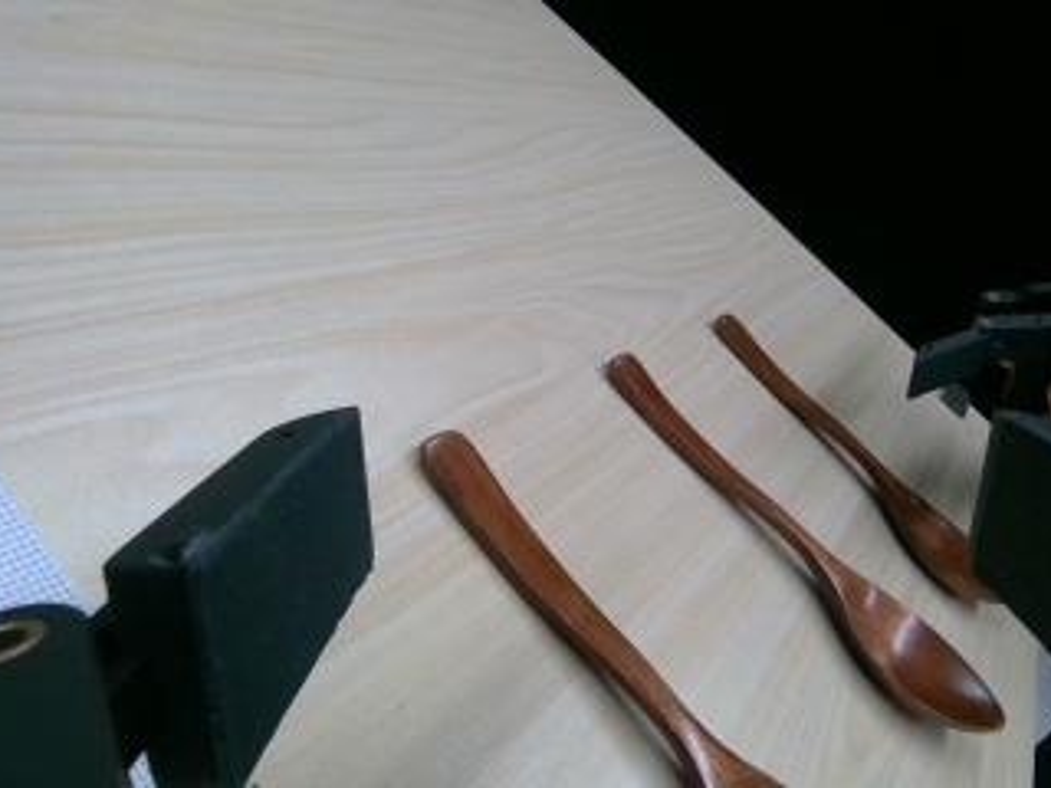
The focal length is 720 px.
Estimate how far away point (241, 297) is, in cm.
20.4
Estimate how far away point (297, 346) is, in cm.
20.4
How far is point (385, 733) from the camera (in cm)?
14.8
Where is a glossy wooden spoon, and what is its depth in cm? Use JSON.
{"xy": [927, 681], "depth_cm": 24.1}
